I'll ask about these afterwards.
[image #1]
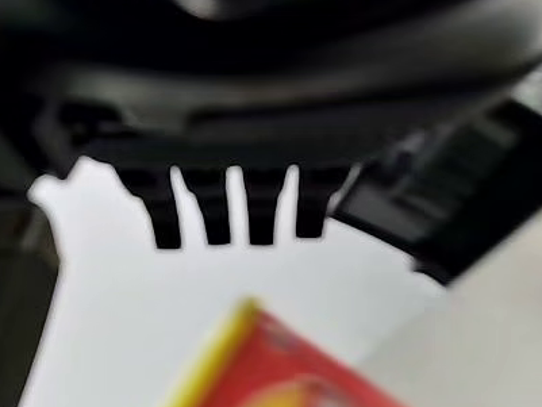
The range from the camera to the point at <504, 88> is 6.0 cm.
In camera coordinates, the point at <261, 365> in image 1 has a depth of 13.0 cm.
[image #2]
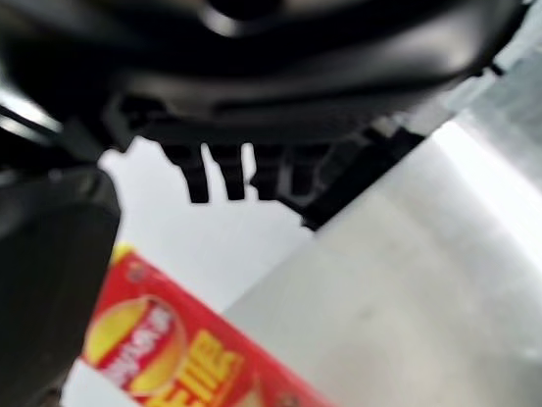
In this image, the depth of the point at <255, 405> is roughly 15.3 cm.
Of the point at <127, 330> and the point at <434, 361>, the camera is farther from the point at <434, 361>.
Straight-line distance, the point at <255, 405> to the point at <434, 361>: 13.4 cm.
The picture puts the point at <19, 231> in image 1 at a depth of 5.7 cm.
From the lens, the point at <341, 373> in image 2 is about 28.3 cm away.
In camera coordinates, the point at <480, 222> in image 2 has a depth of 25.1 cm.
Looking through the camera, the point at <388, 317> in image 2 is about 27.4 cm away.
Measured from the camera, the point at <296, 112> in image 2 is 6.2 cm away.
